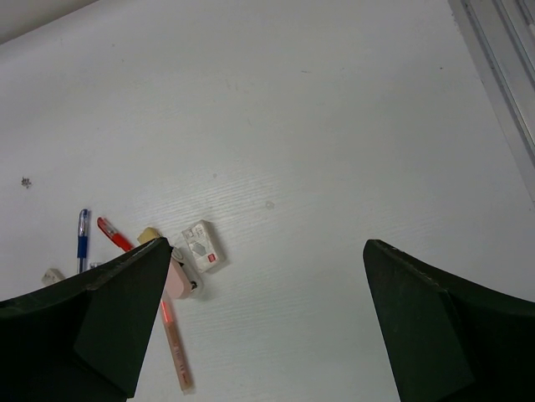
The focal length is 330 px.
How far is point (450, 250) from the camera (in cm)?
32.9
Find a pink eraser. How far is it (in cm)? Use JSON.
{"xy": [177, 284], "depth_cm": 35.9}
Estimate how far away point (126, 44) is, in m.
0.483
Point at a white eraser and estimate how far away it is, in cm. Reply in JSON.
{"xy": [199, 238], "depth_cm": 38.4}
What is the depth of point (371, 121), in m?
0.373
